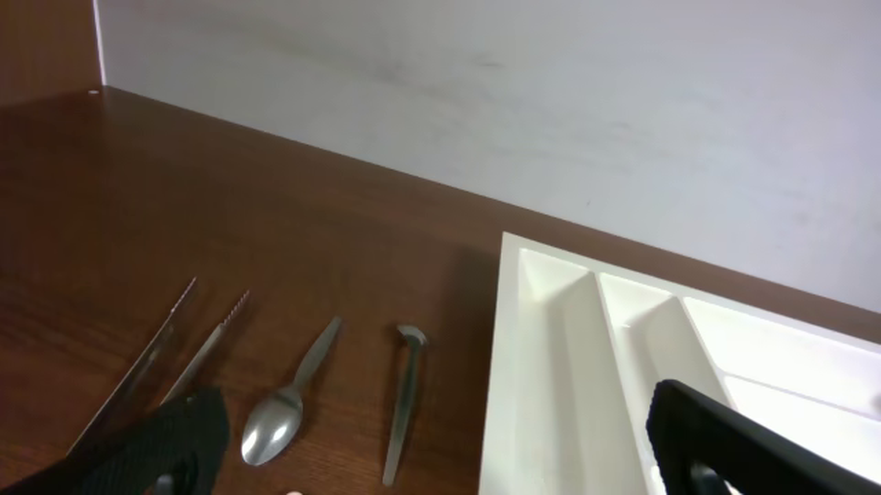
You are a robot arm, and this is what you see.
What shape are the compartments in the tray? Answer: The compartments are long and roughly rectangular.
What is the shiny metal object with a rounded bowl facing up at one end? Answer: It is a spoon.
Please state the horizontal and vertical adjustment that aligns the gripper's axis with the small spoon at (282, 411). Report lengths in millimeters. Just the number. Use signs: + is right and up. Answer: -93, -129
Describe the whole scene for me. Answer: Several metal utensils are laid out on a dark brown wooden surface, with a white divided tray to their right. A pale, plain wall is behind them, and two dark gripper fingers reach in from the bottom of the view.
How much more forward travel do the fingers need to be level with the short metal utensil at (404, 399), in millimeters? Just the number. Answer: 156
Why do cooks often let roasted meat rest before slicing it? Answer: Resting helps the meat hold on to more of its juices when it is cut.
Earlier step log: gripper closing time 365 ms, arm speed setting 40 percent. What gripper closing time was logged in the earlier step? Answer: The logged gripper closing time was 365 ms.
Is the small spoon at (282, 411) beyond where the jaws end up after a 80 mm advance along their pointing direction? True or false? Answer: true
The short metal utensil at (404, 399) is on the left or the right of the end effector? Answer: left
